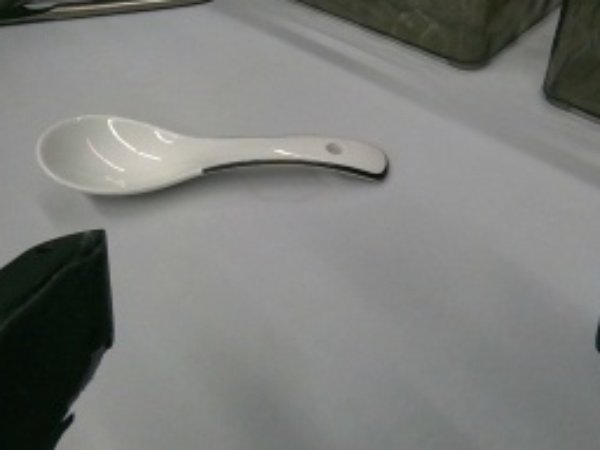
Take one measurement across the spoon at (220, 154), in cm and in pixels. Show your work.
Actual size ≈ 13.2 cm
Endpoints: (38, 154), (383, 154)
Apparent size = 383 - 38 = 345 px
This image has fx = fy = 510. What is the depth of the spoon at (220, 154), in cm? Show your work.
Depth = focal length * actual size / apparent size = 510 * 13.2 / 345 = 19.5 cm
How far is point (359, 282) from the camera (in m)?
0.161
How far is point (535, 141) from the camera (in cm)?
18.8
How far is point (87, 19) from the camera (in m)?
0.321
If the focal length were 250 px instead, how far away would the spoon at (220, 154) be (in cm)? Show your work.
Depth = focal length * actual size / apparent size = 250 * 13.2 / 345 = 9.6 cm
